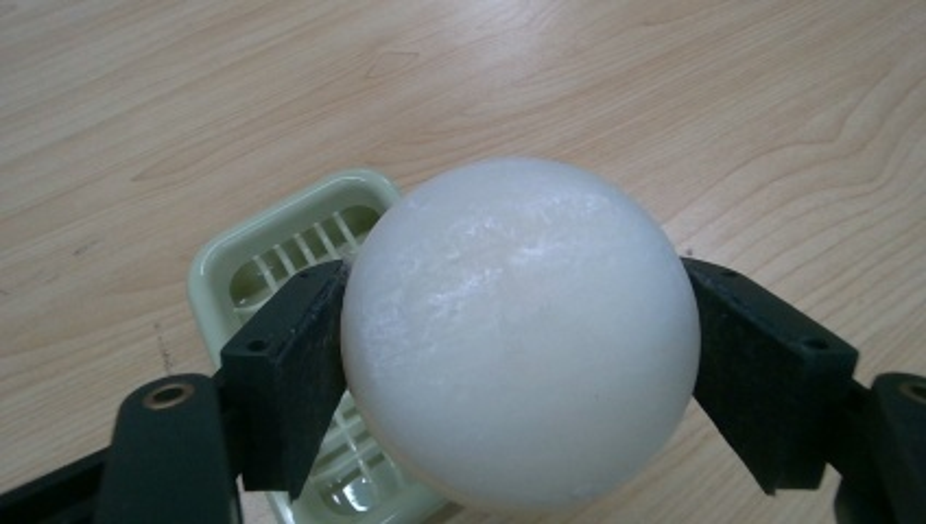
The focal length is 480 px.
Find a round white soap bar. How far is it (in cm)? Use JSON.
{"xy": [518, 322], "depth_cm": 7.2}
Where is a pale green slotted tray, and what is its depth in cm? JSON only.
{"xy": [311, 232], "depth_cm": 19.0}
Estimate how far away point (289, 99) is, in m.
0.25
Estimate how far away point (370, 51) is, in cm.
25.9
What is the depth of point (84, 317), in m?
0.20
